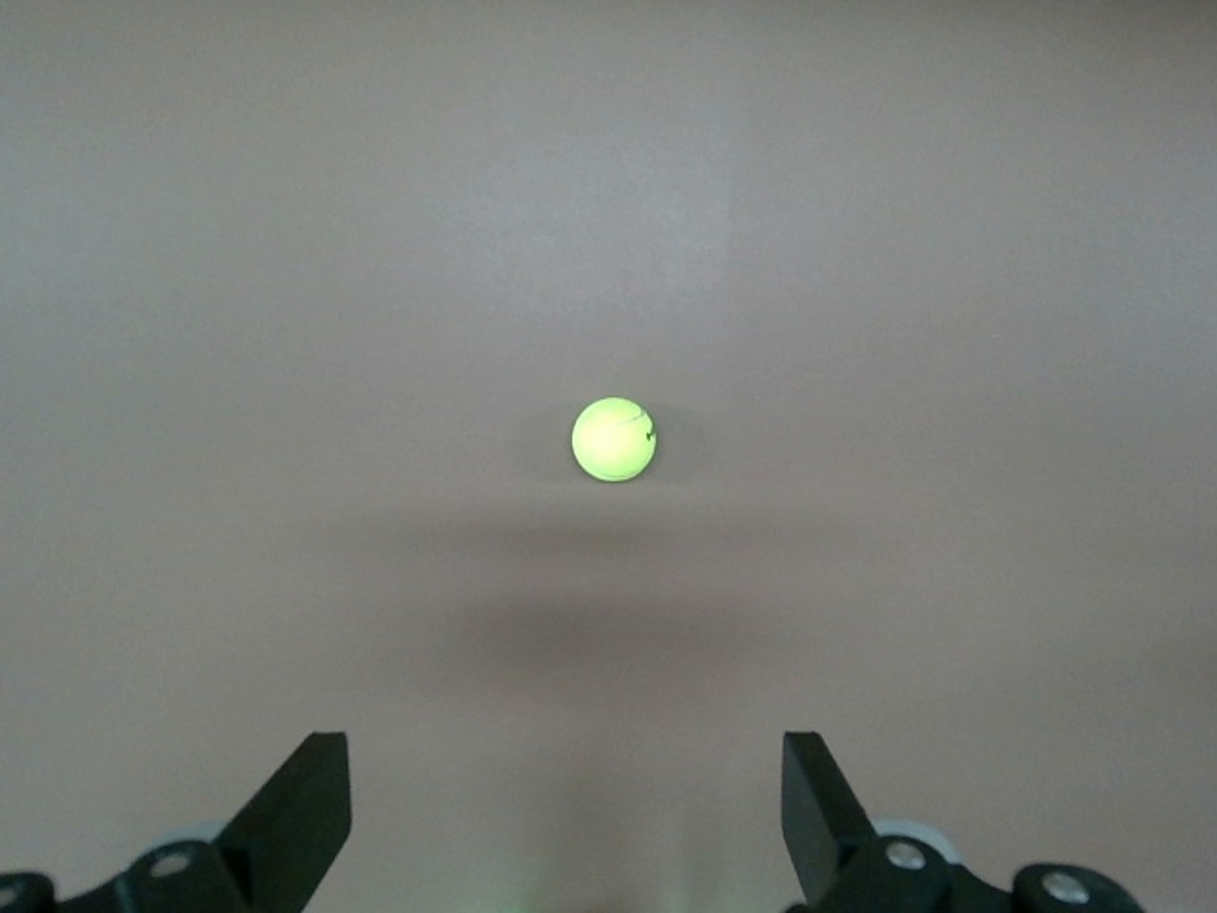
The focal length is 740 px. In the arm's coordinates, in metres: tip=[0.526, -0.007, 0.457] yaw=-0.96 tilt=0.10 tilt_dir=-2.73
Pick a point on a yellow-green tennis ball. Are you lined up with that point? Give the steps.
Yellow-green tennis ball: pixel (615, 428)
Going straight down, the gripper lands at: (611, 449)
Offset right in the image ≈ 0.003 m
Offset up in the image ≈ 0.015 m
Image right, in the arm's axes = (cos(yaw), sin(yaw)) = (cos(-0.96), sin(-0.96)) = (0.574, -0.819)
Image up, in the arm's axes = (-sin(yaw), cos(yaw)) = (0.819, 0.574)
Move = offset right * image right + offset up * image up = 0.003 * (0.574, -0.819) + 0.015 * (0.819, 0.574) = (0.014, 0.006) m
Goal = tip + move = (0.526, -0.007) + (0.014, 0.006) = (0.540, -0.001) m
Length of the move = sqrt(0.014^2 + 0.006^2) = 0.015 m
Lined up (within 0.02 m)? 0.015 < 0.02, so yes
